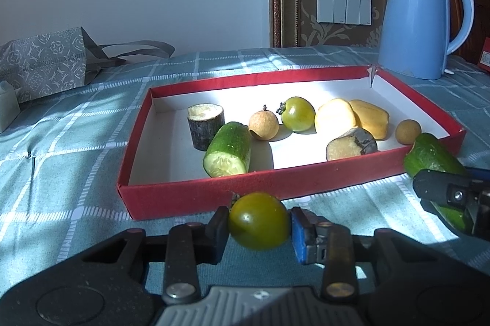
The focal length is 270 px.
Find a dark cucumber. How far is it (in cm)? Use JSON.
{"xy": [228, 155], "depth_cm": 19.0}
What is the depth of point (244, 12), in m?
0.665
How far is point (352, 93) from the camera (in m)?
0.358
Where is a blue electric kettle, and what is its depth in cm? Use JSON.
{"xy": [416, 45], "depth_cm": 44.2}
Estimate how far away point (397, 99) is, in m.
0.324
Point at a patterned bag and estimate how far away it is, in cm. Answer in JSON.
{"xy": [43, 65], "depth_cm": 38.7}
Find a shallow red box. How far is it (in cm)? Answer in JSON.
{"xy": [160, 191], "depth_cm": 16.6}
